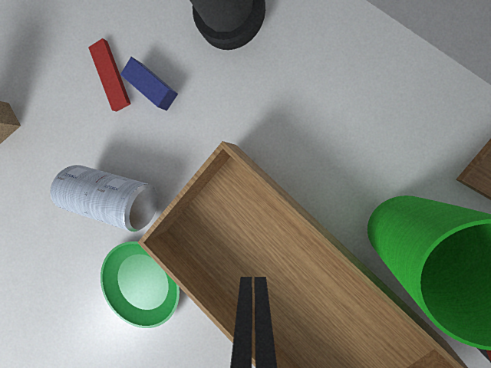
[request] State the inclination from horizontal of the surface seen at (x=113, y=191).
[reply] 37°
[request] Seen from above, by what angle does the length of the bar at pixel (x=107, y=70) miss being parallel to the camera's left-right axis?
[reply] 69°
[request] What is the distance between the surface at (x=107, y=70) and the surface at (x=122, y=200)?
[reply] 19.5 cm
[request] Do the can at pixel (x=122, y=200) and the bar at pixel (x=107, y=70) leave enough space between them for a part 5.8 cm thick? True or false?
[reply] True
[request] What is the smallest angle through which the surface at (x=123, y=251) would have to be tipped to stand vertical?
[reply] 64°
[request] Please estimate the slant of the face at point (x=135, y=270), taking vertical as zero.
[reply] 90°
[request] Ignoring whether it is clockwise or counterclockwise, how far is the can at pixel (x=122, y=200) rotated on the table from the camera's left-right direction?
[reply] 13°
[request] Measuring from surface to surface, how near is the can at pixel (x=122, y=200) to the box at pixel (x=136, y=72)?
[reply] 10.2 cm
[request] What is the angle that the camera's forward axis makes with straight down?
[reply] 14°
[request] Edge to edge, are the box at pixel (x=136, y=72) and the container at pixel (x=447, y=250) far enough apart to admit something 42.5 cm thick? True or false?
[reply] False
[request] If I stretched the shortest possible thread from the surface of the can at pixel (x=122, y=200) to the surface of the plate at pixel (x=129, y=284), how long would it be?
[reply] 2.9 cm
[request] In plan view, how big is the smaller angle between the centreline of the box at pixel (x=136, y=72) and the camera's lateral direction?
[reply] 40°
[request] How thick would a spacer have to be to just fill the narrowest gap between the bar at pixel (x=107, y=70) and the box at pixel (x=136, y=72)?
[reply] 1.5 cm
